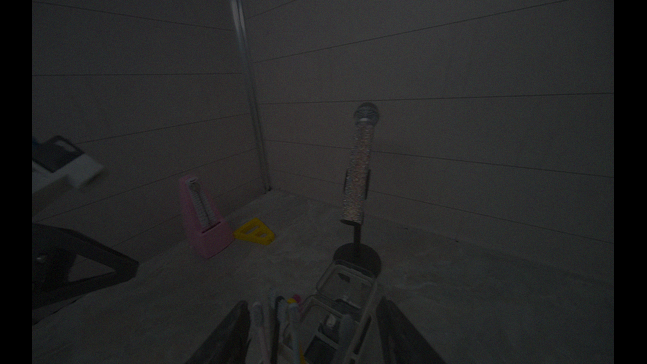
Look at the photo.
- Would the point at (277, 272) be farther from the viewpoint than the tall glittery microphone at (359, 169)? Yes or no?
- yes
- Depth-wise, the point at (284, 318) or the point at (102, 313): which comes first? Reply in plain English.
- Weighing the point at (284, 318) against the point at (102, 313) for camera distance, the nearer is the point at (284, 318).
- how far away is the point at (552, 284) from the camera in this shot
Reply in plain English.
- In this image, the depth of the point at (552, 284) is roughly 411 mm.
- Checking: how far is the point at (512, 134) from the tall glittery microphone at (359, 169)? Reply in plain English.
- Taking depth into account, the point at (512, 134) and the tall glittery microphone at (359, 169) are 334 mm apart.
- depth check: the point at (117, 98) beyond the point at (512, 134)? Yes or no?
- yes
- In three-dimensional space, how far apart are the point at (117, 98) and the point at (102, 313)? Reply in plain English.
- Measured point to point, the point at (117, 98) and the point at (102, 313) are 474 mm apart.
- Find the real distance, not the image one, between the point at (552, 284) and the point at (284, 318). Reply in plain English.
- A straight line from the point at (552, 284) to the point at (284, 318) would be 554 mm long.
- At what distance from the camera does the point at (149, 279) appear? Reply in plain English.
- From where the picture was taken, the point at (149, 279) is about 517 mm away.
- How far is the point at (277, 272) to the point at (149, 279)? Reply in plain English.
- In the real scene, the point at (277, 272) and the point at (149, 279) are separated by 330 mm, point to point.
